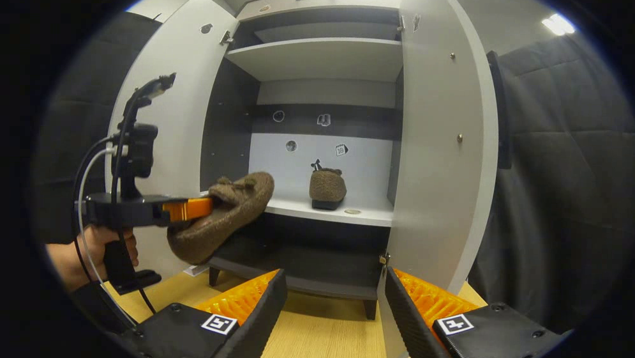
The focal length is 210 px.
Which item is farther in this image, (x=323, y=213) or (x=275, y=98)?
(x=275, y=98)

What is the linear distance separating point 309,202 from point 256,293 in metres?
0.388

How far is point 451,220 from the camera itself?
5.59 inches

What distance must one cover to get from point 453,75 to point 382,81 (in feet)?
1.922

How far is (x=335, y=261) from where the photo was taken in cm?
49.9

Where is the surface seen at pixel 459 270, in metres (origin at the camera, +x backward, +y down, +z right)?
(-0.113, 0.078, 0.106)

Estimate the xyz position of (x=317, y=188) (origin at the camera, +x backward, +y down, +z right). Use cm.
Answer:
(-41.9, 2.3, 0.0)

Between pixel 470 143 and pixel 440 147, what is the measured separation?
64 millimetres

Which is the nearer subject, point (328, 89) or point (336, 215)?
point (336, 215)

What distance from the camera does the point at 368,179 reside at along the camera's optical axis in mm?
697

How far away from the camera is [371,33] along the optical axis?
51.8 cm

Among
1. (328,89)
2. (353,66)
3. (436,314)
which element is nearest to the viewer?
(436,314)

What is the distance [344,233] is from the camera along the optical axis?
2.155 feet

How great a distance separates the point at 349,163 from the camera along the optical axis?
69.8 cm

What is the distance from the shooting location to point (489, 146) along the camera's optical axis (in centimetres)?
10.2

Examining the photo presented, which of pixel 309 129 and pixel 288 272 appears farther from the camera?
pixel 309 129

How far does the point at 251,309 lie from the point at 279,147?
0.667m

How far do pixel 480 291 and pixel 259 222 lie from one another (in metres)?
1.092

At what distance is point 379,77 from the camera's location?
0.609 m

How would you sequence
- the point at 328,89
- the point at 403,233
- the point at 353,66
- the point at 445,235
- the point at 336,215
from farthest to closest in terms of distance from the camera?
the point at 328,89
the point at 353,66
the point at 336,215
the point at 403,233
the point at 445,235

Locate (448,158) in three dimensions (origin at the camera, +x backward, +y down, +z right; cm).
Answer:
(-16.1, -2.3, 12.2)

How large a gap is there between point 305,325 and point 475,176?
473 millimetres

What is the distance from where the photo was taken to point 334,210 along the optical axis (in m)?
0.422
